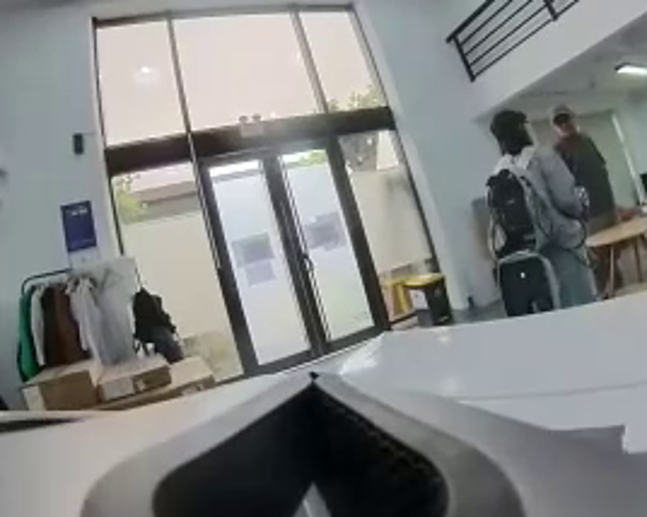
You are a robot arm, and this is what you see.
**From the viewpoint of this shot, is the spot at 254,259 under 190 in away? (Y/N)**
Y

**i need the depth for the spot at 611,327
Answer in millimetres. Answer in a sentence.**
The spot at 611,327 is at a depth of 317 mm.

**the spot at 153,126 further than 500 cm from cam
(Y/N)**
N

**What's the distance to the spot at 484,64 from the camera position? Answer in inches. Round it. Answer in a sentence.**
The spot at 484,64 appears at a camera distance of 165 in.

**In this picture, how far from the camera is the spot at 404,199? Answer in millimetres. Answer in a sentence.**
Measured from the camera, the spot at 404,199 is 4364 mm away.

